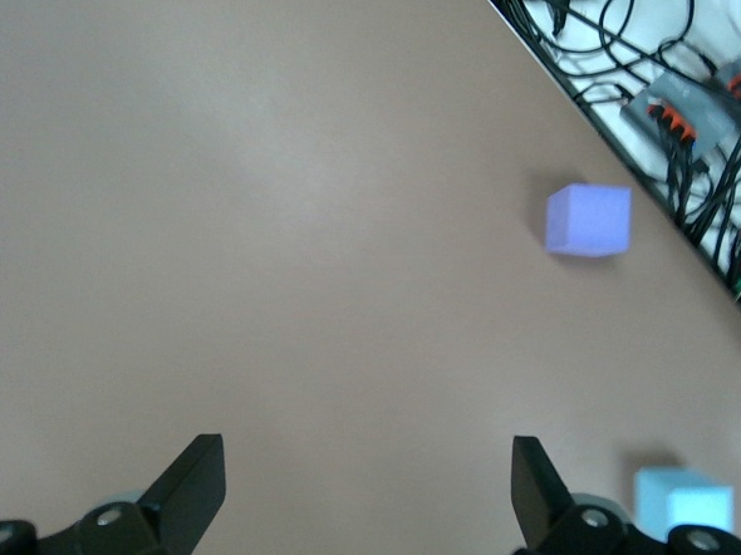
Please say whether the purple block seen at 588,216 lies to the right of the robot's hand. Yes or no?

Yes

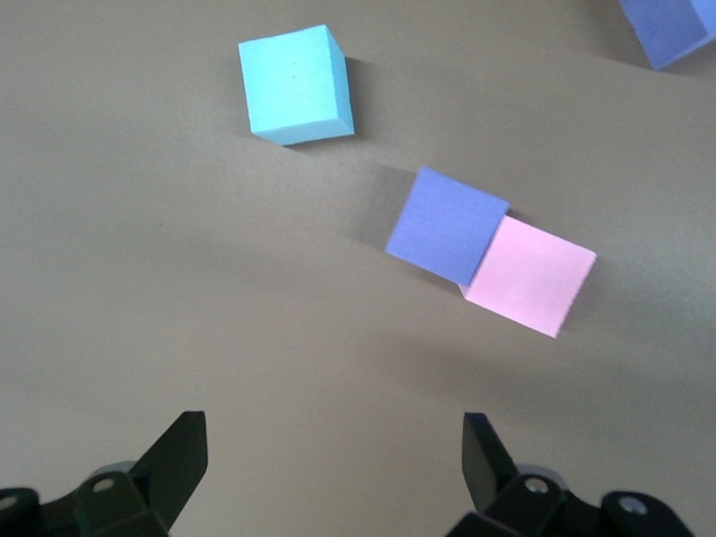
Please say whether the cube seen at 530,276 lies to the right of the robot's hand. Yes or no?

Yes

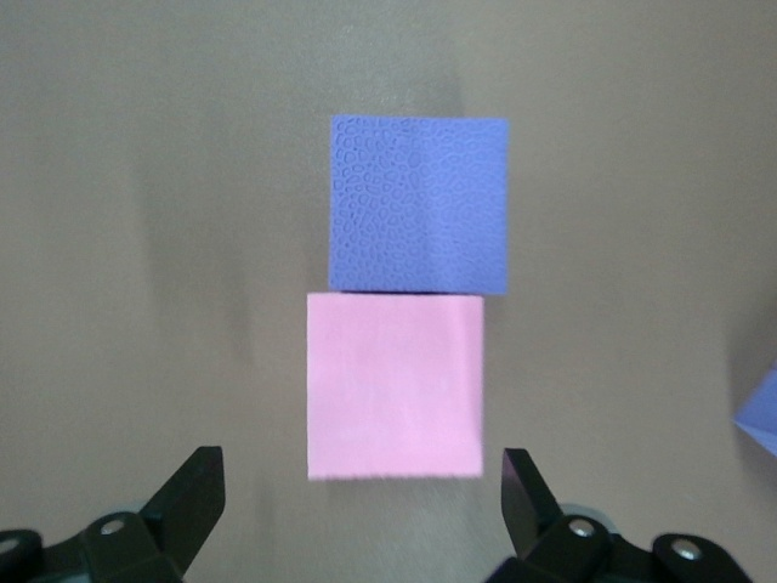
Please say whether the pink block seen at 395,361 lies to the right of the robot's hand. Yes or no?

Yes

